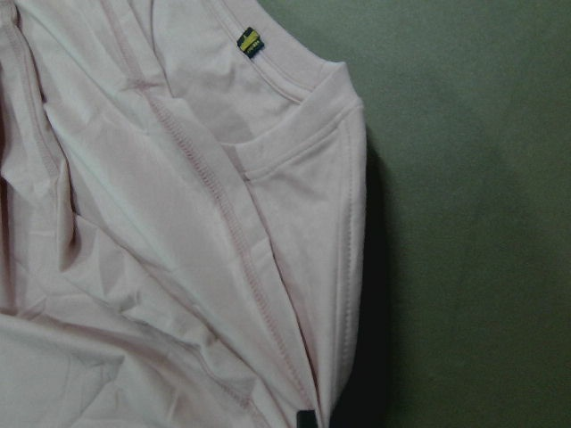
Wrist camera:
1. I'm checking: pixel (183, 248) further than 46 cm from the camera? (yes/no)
No
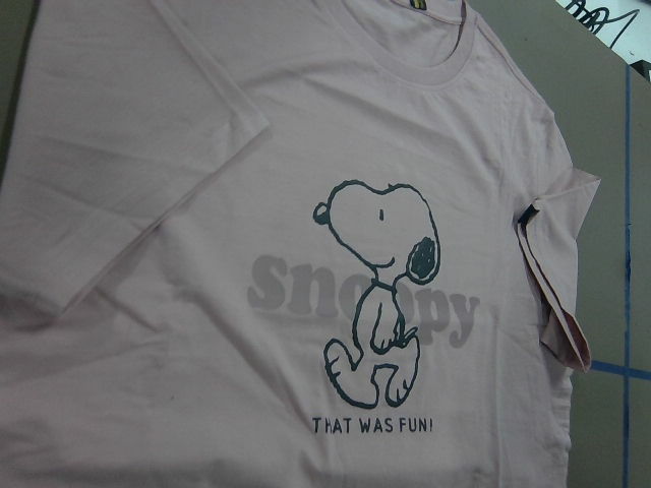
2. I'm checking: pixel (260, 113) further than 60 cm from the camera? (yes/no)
No
